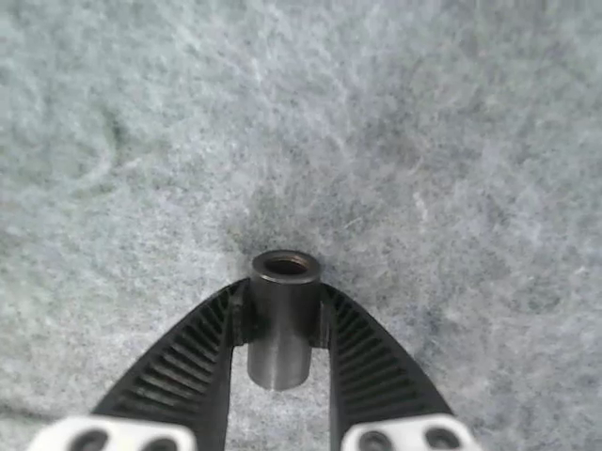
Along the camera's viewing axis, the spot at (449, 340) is 12 centimeters out.
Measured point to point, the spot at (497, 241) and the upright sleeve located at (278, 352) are 7 centimeters apart.
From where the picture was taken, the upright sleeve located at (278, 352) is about 11 centimeters away.
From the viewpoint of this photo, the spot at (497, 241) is 12 centimeters away.
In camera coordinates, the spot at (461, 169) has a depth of 11 centimeters.
